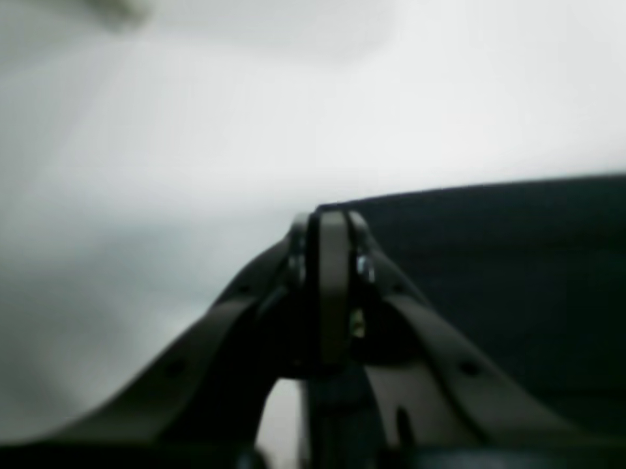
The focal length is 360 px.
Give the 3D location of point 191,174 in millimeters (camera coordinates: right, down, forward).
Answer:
(-82, -40, 241)

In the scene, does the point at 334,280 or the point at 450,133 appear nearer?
the point at 334,280

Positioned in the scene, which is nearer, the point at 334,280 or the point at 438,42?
the point at 334,280

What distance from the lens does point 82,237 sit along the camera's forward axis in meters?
0.244

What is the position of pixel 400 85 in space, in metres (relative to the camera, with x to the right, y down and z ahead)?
(0.058, -0.100, 0.235)

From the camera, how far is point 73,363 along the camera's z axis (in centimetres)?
23.2

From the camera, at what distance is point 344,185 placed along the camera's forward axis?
0.748 ft

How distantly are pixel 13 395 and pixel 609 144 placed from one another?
41.4cm

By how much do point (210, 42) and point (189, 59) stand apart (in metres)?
0.019

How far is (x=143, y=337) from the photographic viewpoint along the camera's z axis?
22.9 cm

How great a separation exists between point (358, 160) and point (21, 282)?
0.796 ft

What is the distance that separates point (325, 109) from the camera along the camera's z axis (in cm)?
23.8

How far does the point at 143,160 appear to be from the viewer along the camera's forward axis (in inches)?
9.70

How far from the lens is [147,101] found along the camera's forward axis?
254mm

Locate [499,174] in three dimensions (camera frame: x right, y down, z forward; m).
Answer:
(0.117, -0.038, 0.218)

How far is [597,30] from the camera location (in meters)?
0.229

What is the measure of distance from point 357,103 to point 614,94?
0.538 feet

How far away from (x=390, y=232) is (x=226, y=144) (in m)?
0.127

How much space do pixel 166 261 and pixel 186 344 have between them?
18.0 cm

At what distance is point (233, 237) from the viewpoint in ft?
0.759

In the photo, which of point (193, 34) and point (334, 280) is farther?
point (193, 34)
